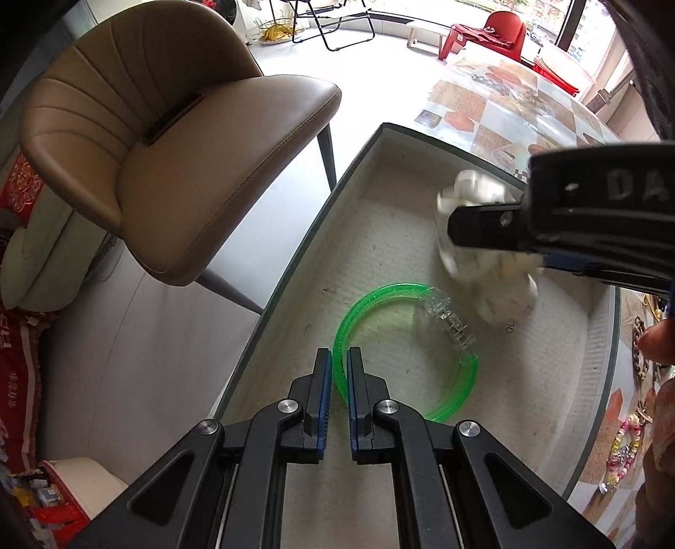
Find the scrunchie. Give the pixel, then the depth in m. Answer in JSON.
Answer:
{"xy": [498, 292], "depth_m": 0.111}

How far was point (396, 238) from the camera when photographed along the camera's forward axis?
0.153 metres

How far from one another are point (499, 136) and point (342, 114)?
98.9 cm

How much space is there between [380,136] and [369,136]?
36.05 inches

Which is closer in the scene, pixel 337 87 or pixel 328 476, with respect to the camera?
pixel 328 476

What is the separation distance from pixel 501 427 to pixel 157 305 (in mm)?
993

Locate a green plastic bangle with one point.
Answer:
[367,308]

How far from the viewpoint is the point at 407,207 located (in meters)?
0.158

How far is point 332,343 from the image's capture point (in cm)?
13.8

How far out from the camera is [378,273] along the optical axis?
0.483 feet

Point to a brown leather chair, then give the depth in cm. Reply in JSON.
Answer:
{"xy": [169, 139], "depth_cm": 37.8}

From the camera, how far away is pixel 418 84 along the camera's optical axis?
3.320 feet

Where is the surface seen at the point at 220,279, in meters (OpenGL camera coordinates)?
(-0.229, 0.017, -0.458)

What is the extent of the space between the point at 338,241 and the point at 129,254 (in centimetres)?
113.4

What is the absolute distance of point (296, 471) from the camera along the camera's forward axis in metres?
0.118

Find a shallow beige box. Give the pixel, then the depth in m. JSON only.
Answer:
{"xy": [392, 211], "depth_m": 0.158}

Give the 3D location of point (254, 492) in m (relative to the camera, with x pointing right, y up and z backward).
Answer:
(-0.019, -0.046, -0.043)

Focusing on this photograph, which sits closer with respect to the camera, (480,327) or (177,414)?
(480,327)

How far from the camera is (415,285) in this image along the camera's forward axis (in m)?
0.138

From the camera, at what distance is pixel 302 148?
1.324 feet

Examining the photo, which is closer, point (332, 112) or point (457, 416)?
point (457, 416)
